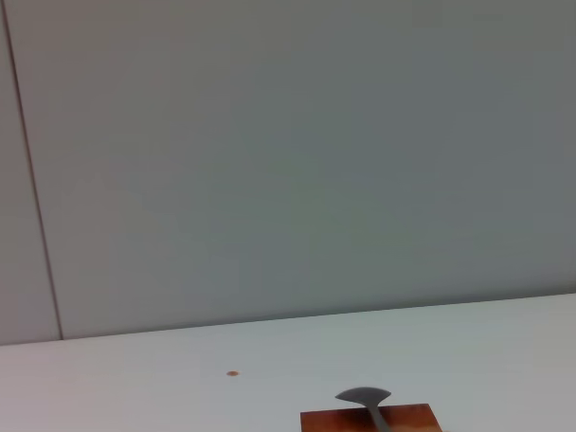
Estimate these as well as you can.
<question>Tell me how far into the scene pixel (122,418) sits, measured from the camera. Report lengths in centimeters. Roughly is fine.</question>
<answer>roughly 32 cm</answer>
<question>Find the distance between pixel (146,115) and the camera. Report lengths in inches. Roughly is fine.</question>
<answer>roughly 16 in</answer>
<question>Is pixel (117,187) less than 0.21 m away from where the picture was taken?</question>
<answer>nope</answer>
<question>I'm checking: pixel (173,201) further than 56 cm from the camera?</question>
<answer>nope</answer>
